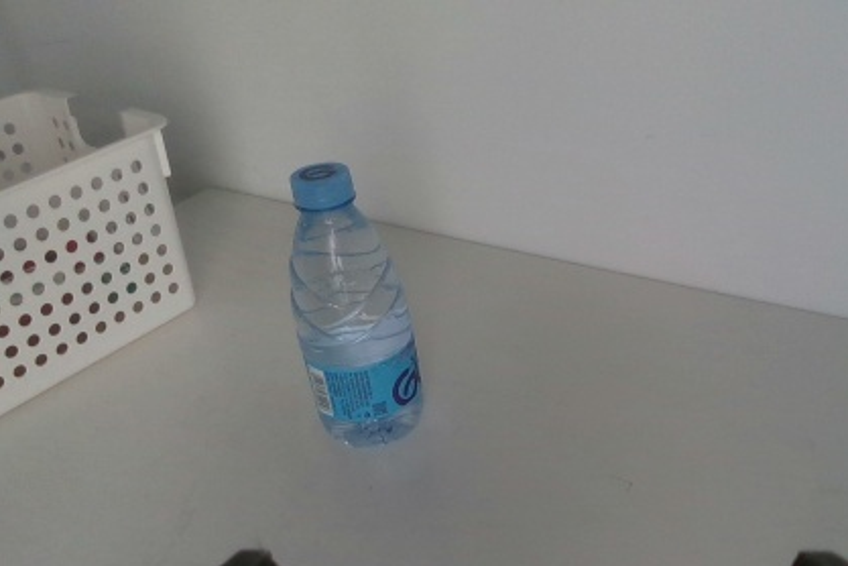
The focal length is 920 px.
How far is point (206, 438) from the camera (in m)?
0.572
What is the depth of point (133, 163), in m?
0.627
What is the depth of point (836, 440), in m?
0.512
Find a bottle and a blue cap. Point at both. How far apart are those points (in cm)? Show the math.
Bottle: at (348, 292), depth ≈ 49.6 cm
Blue cap: at (320, 182), depth ≈ 47.3 cm
Difference in the image plane ≈ 5.6 cm
Depth difference = 49.6 − 47.3 = 2.3 cm
Total distance = √(difference in the image plane² + depth difference²) = √(5.6² + 2.3²) = 6.1 cm
